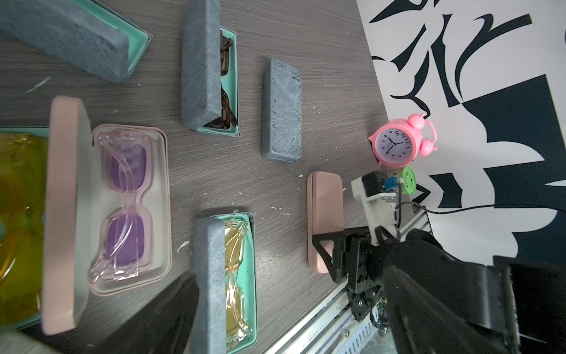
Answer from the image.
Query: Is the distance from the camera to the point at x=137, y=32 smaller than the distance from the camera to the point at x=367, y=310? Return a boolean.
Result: true
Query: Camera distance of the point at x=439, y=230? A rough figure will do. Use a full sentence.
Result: The range from the camera to the point at x=439, y=230 is 62 cm.
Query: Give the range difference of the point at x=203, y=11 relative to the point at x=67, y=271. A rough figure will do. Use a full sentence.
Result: Relative to the camera, the point at x=203, y=11 is deeper than the point at x=67, y=271 by 9 cm.
